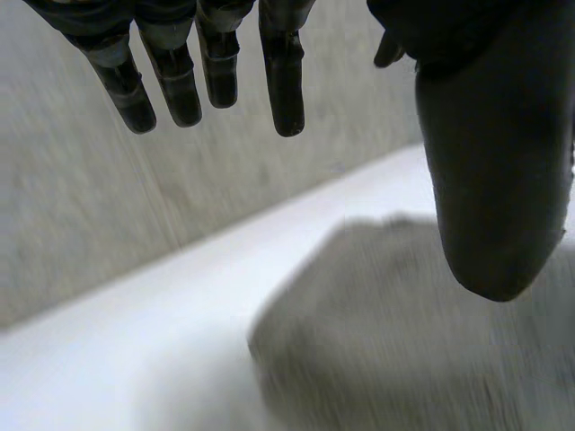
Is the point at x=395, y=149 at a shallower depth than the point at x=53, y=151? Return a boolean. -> false
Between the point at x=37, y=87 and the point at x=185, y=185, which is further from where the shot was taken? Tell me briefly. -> The point at x=185, y=185, it's more distant.
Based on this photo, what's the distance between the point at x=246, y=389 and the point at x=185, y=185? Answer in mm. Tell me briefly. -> It's about 416 millimeters.
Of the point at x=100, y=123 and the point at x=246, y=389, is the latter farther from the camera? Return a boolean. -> false
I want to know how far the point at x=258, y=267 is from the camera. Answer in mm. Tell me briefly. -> It's about 498 millimeters away.
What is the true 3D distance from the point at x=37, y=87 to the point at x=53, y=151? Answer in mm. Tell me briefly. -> 91 millimeters or so.
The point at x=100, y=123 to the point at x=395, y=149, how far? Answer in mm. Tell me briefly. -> It comes to 672 millimeters.
